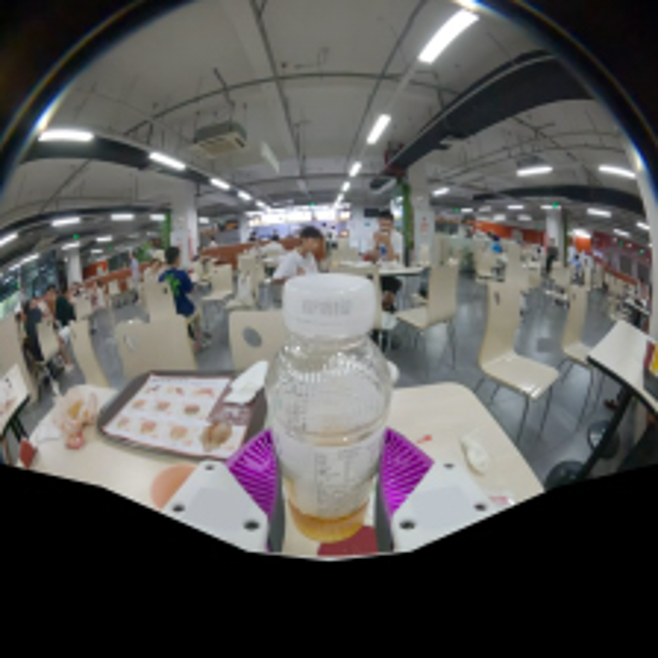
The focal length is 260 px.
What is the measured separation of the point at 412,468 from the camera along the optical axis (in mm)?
95

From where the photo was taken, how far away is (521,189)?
16.082 feet

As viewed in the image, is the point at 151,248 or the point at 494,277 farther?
the point at 151,248

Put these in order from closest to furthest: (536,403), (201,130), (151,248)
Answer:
(536,403) → (201,130) → (151,248)

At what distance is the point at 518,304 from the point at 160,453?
1.698 metres

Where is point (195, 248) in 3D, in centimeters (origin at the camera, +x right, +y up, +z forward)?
(-396.7, 236.7, 660.5)

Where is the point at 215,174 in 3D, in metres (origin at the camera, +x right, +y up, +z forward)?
(-2.917, 3.942, 5.248)

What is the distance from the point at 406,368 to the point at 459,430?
185.4 centimetres

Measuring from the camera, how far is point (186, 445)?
0.372 m

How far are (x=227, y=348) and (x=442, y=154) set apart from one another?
6254mm

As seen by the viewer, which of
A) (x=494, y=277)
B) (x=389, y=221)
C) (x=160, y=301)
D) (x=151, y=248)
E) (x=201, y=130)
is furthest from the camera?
(x=151, y=248)

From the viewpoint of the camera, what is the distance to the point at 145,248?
6.051m

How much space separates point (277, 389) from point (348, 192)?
8357 mm

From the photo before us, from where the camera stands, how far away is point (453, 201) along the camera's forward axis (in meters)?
6.411

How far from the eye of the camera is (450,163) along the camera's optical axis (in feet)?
16.656

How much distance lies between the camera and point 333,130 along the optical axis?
14.138 ft

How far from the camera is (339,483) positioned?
0.103 meters

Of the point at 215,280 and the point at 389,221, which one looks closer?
the point at 389,221

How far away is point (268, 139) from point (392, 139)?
9.304 ft

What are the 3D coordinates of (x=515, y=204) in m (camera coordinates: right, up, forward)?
(5.708, 3.804, 5.548)

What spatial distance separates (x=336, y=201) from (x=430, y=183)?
2.952 meters

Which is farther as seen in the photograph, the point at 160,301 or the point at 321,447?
the point at 160,301

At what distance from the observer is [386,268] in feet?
7.252
